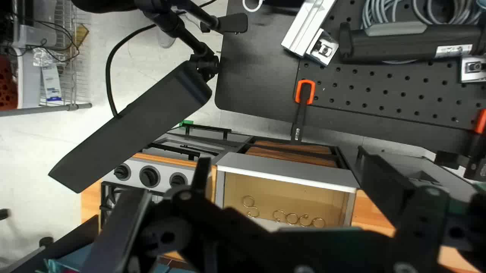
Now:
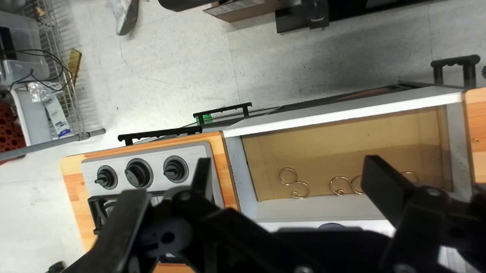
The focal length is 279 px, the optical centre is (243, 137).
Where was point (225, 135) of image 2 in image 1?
[218, 168]
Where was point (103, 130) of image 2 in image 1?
[90, 105]
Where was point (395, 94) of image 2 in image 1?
[326, 172]
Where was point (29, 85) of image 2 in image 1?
[35, 49]
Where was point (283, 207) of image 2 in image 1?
hidden
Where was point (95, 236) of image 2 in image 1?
[100, 210]
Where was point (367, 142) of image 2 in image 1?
[303, 195]
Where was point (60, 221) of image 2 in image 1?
[17, 172]
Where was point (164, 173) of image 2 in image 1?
[170, 183]
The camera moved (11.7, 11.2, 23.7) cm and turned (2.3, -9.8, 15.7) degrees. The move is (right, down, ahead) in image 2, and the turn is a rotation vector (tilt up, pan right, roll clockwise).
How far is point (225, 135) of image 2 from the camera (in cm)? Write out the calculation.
Match in image 1: (218, 168)
Lens distortion: small
Without the rotation = (218, 168) rotated by (-2.3, 9.8, -15.7) degrees = (276, 178)
Disparity in x = 276 − 225 = 51 px
Pixels from centre = 276 − 243 = 33 px
Depth = (focal length × move right − pixels from centre × move ahead) ÷ disparity = (279 × 11.7 − 33 × 23.7) ÷ 51 = (3264.3 − 782.1) ÷ 51 = 2482.2 ÷ 51 = 48.7 cm
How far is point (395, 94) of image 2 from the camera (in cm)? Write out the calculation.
Match in image 1: (326, 172)
Lens distortion: small
Without the rotation = (326, 172) rotated by (-2.3, 9.8, -15.7) degrees = (390, 154)
Disparity in y = 154 − 94 = 60 px
Pixels from centre = 154 − 137 = 17 px
Depth = (focal length × move down − pixels from centre × move ahead) ÷ disparity = (279 × 11.2 − 17 × 23.7) ÷ 60 = (3124.8 − 402.9) ÷ 60 = 2721.9 ÷ 60 = 45.4 cm
